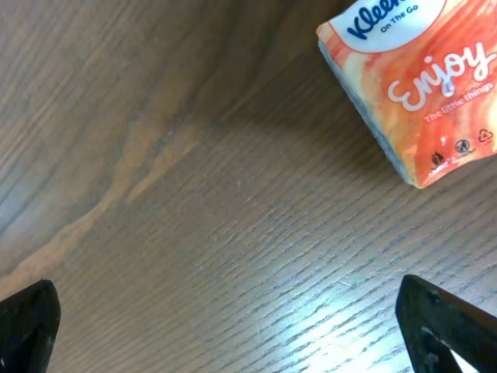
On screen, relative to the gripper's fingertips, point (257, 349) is lower.
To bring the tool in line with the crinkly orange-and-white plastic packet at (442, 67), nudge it right.
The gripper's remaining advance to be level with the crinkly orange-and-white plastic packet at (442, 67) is 1.8 in.
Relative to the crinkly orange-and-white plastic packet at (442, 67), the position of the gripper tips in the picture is lower.
